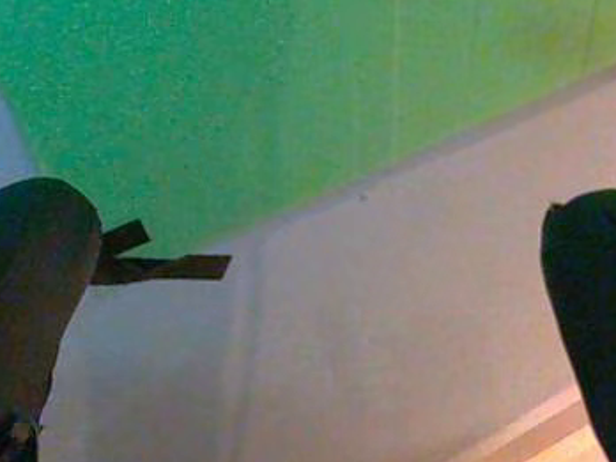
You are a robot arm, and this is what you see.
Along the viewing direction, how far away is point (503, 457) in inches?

32 in from the camera.

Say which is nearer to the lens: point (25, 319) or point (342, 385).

The closer one is point (25, 319).

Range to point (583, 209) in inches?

Its depth is about 4 in.

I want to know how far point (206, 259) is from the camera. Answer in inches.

That's 14 in.

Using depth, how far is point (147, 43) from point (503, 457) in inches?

Straight line: 27 in.

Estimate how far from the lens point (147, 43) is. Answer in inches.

Estimated at 10 in.

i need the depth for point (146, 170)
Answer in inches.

I'd estimate 12 in.

